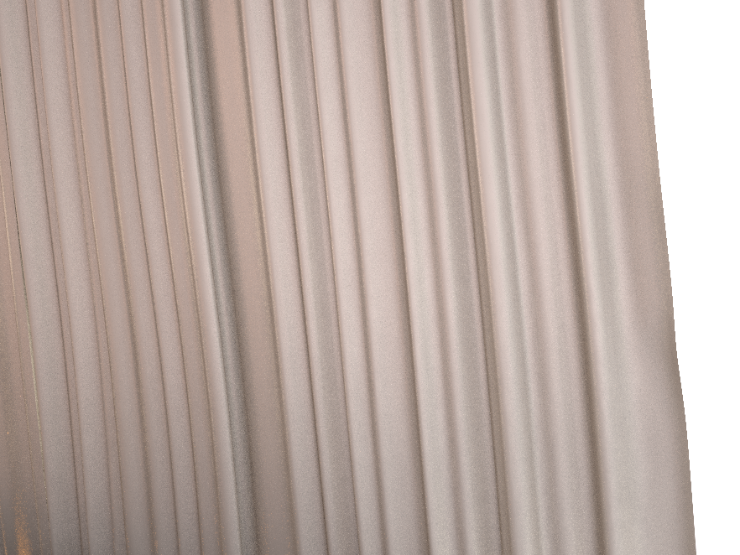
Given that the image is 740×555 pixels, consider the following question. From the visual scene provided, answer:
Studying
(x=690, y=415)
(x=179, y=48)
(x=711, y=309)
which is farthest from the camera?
(x=711, y=309)

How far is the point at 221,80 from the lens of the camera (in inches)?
43.0

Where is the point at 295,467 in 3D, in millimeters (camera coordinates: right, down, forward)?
(-107, 272, 1082)

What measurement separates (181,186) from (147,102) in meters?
0.17

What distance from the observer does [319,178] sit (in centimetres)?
103

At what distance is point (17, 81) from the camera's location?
1.38m

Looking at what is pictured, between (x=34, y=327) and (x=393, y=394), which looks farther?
(x=34, y=327)

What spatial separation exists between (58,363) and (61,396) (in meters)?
0.06

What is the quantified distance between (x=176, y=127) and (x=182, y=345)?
1.14ft

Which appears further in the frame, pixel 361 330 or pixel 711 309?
pixel 711 309

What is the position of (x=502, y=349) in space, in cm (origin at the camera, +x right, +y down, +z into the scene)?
(15, 8, 86)

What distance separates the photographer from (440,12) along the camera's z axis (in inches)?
34.8

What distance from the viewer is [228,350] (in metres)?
1.18

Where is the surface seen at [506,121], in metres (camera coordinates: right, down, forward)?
(0.16, -0.18, 0.84)

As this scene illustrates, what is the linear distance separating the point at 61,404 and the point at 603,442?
1.06 metres

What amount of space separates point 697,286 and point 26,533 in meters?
5.70

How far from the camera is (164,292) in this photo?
4.03 ft

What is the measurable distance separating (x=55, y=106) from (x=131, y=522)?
29.7 inches

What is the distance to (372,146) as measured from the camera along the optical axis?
0.95 metres

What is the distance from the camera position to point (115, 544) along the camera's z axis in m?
1.37

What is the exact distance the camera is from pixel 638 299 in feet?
2.57

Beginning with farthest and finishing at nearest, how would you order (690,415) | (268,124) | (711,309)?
1. (711,309)
2. (690,415)
3. (268,124)

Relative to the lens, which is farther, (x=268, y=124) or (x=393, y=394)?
(x=268, y=124)
